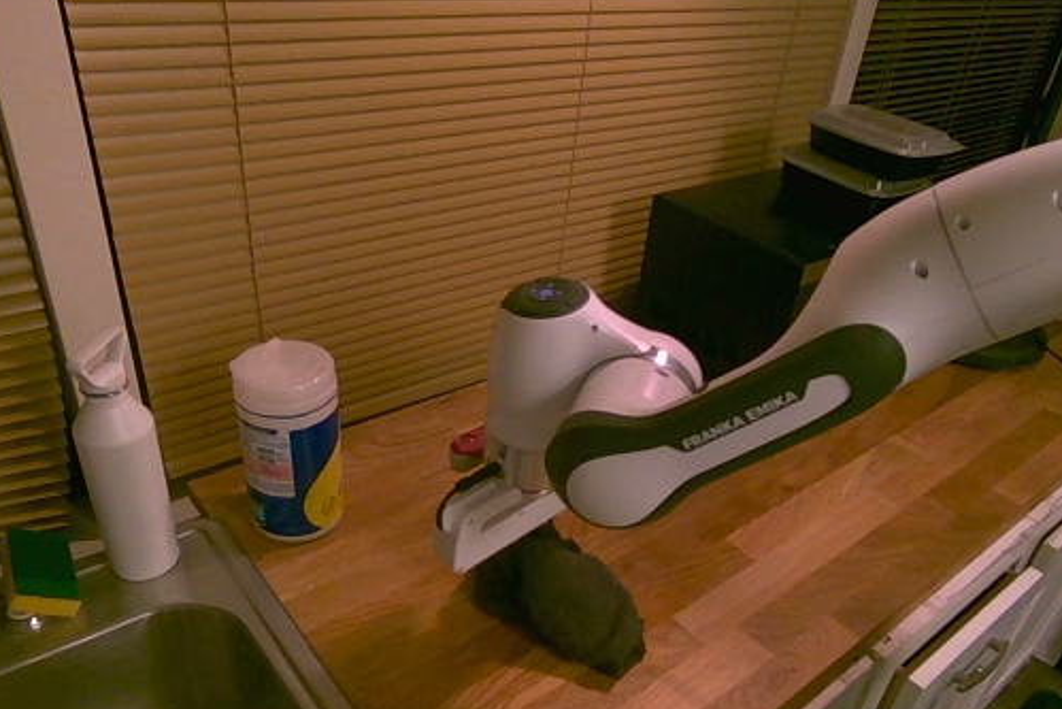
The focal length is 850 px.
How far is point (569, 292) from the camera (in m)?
0.67
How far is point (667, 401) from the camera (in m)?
0.63
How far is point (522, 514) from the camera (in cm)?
78.6
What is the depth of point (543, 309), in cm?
65.5
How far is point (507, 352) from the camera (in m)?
0.67
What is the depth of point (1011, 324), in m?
0.53
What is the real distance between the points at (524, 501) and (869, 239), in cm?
37.4
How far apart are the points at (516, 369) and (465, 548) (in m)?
0.18
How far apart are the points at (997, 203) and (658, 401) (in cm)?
24.8
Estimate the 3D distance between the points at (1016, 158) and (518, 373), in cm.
36.4
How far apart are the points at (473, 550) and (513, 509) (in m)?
0.05
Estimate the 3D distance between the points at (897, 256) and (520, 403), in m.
0.30
